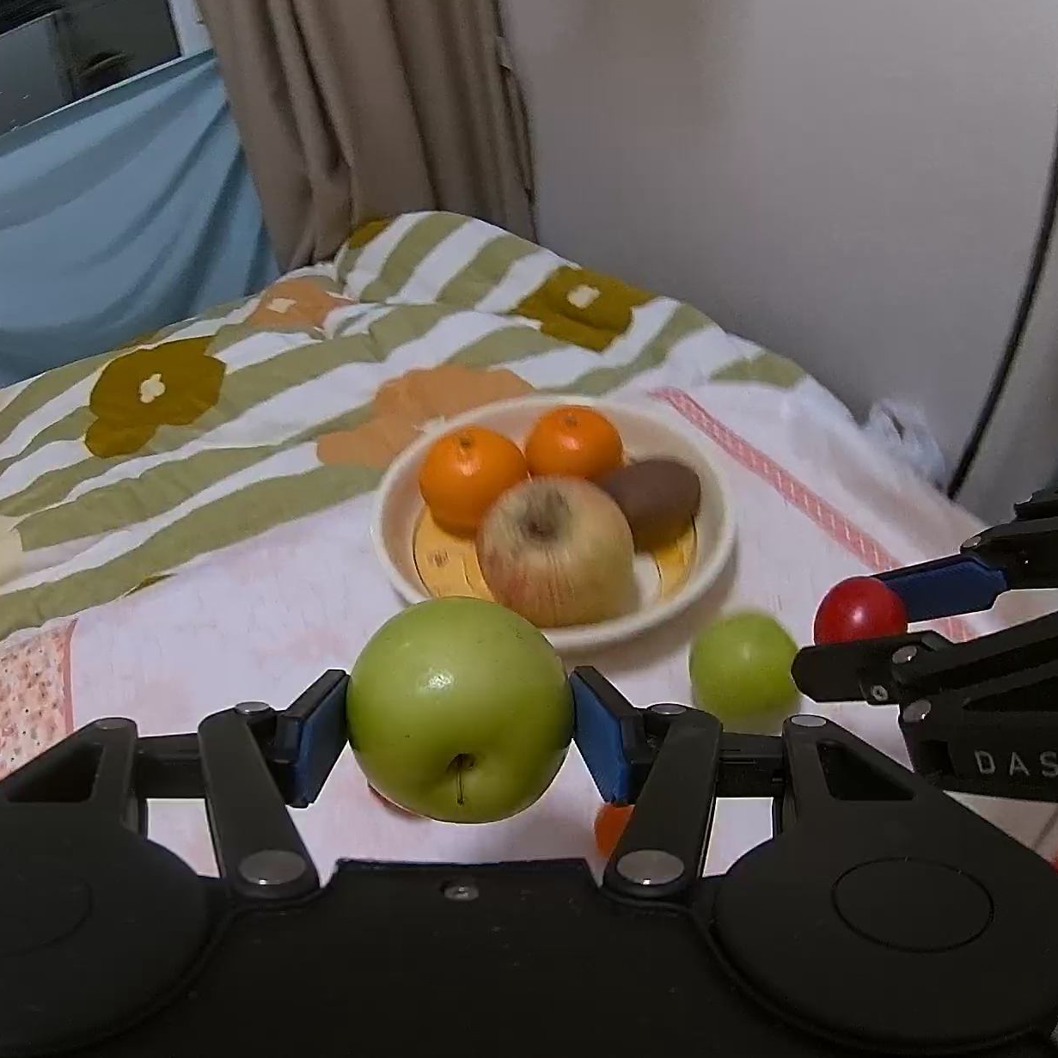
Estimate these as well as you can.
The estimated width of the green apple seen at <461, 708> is 48 millimeters.
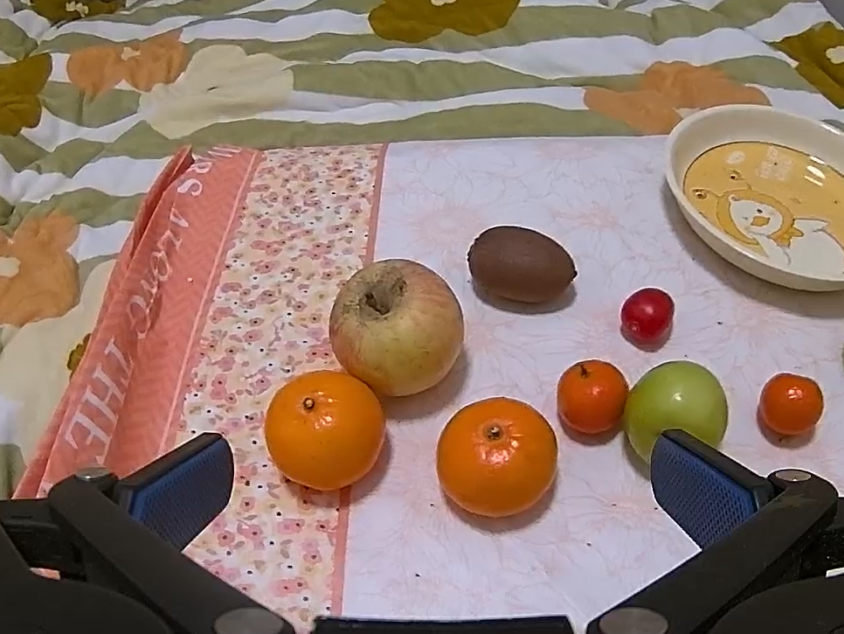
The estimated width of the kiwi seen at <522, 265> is 67 millimeters.
